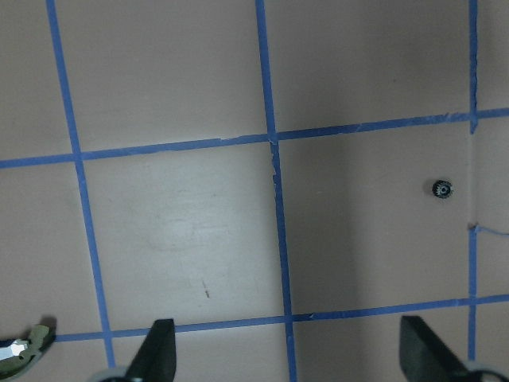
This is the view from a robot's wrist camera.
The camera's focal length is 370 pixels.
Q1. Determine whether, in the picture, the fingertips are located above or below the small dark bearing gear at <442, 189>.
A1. below

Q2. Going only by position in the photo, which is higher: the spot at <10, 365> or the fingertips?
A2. the fingertips

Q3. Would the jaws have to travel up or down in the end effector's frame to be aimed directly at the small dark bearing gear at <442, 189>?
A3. up

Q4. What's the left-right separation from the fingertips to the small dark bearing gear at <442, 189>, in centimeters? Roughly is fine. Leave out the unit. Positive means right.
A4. 21

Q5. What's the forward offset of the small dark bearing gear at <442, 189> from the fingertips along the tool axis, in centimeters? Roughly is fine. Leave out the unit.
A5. 29

